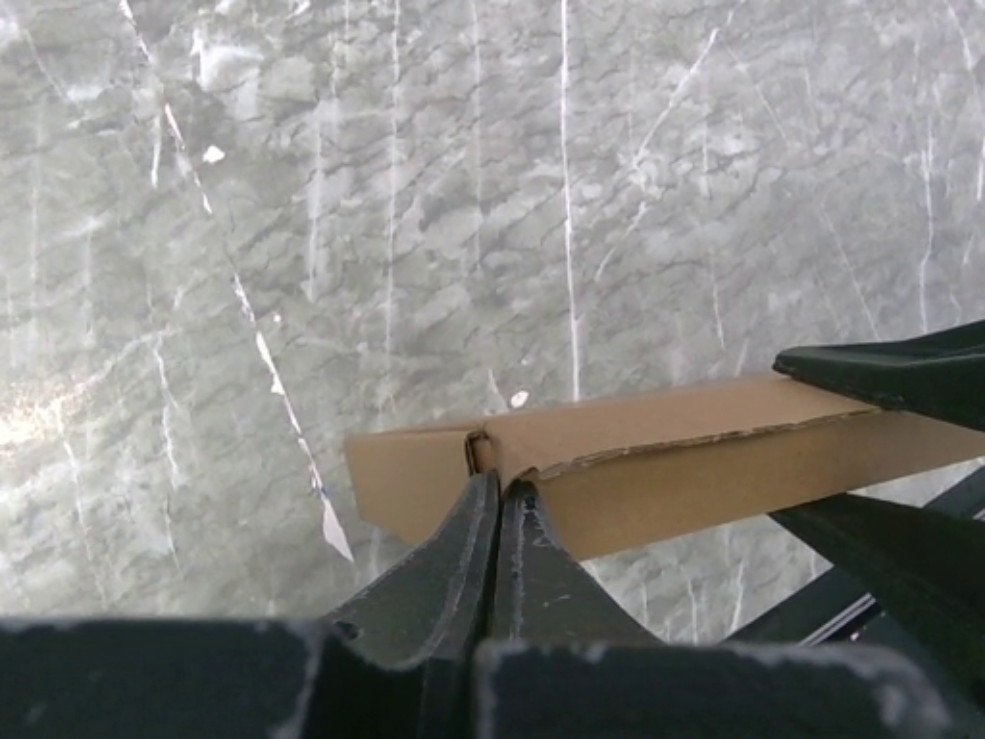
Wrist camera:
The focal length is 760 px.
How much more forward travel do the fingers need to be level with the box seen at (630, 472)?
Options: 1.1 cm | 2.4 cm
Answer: 1.1 cm
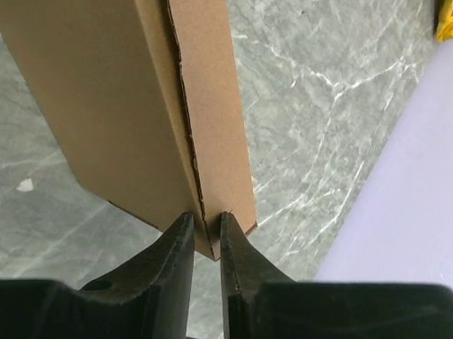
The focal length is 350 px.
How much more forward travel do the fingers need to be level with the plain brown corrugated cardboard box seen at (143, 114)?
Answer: 1.2 cm.
